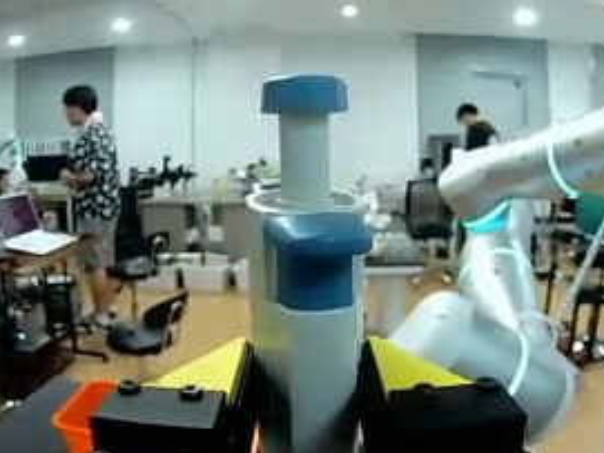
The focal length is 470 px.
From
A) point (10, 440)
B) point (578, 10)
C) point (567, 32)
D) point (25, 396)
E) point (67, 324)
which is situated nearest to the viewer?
point (10, 440)

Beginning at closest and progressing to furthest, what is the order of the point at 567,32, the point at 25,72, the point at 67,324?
the point at 67,324 < the point at 567,32 < the point at 25,72

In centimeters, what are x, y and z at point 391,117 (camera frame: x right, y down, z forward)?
(101.5, -122.5, 519.8)

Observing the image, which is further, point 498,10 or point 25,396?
point 498,10

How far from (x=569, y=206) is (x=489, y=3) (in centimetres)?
200.7

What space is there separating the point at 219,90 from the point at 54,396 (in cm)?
478.2

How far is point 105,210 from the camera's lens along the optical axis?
9.410ft

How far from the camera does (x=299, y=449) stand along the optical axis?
0.311 feet

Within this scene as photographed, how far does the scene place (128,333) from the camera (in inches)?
80.88

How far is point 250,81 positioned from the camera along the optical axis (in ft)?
16.83

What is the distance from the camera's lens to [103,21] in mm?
4080

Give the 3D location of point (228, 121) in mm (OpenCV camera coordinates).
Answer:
(-832, -1171, 5204)

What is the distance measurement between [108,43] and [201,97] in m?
1.39

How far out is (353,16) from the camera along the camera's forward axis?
443.9 cm

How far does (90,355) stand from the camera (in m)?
2.55

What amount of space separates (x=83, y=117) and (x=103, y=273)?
1.02 metres

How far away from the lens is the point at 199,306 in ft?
11.44

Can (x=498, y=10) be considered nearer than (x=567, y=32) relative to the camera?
Yes

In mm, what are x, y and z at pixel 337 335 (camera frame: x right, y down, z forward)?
(7, 21, 89)

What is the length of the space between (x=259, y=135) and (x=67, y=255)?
3.34 m

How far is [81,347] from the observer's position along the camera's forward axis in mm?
2643

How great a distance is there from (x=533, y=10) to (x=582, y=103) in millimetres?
1869

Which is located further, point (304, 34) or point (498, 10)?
point (304, 34)
